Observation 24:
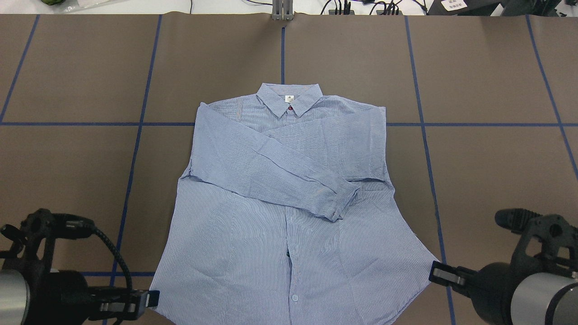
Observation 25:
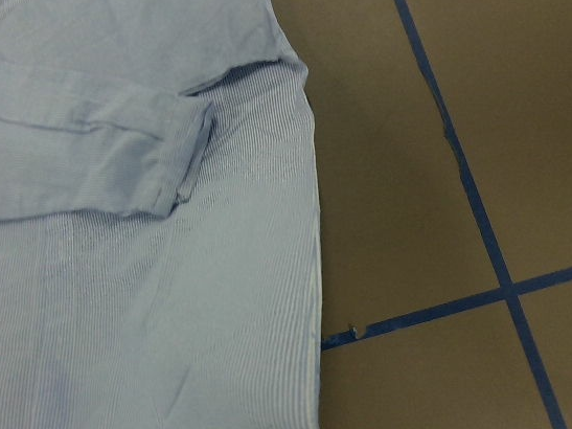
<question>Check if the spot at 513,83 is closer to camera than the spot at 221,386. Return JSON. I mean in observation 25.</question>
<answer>{"result": false}</answer>
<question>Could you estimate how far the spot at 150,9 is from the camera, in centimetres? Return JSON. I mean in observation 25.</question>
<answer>{"result_cm": 41.5}</answer>
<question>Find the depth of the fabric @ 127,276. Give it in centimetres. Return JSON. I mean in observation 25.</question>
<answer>{"result_cm": 37.2}</answer>
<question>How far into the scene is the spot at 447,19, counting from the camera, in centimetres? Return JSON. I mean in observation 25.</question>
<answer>{"result_cm": 42.4}</answer>
